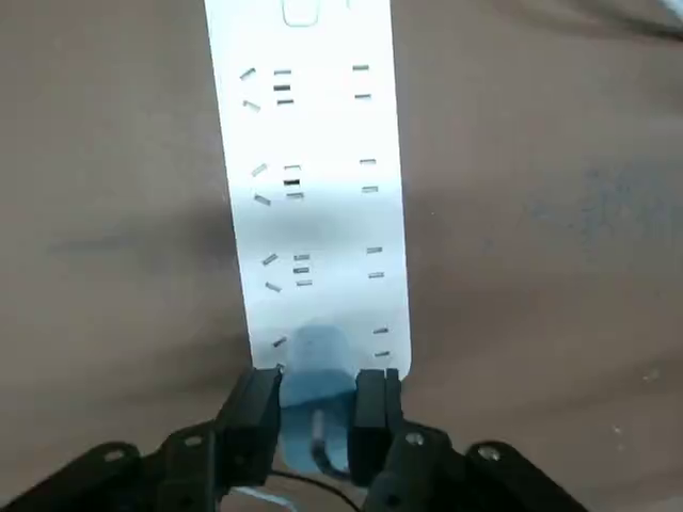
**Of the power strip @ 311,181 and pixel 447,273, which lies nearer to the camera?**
the power strip @ 311,181

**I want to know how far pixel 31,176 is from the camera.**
19.5 centimetres

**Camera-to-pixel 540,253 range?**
23.5 centimetres

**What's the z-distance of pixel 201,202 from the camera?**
20.6 centimetres

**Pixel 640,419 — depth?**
26.6 centimetres

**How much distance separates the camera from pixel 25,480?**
22.3 centimetres

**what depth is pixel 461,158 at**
21.9 centimetres

